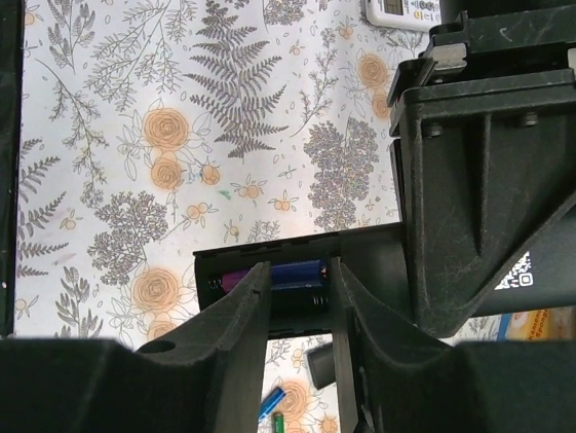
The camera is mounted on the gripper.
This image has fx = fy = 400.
[INFO] measured depth of the blue-and-purple battery near (296, 272): 153 mm.
[INFO] more distant of the spot at pixel (332, 319) / the spot at pixel (374, 58): The spot at pixel (374, 58).
[INFO] measured depth of the spot at pixel (325, 16): 435 mm.
[INFO] estimated depth of the spot at pixel (424, 82): 123 mm.
[INFO] dist the blue-and-purple battery near (296, 272) to the spot at pixel (332, 319): 26 mm.
[INFO] depth diff the spot at pixel (13, 146) - the spot at pixel (406, 292): 191 mm.
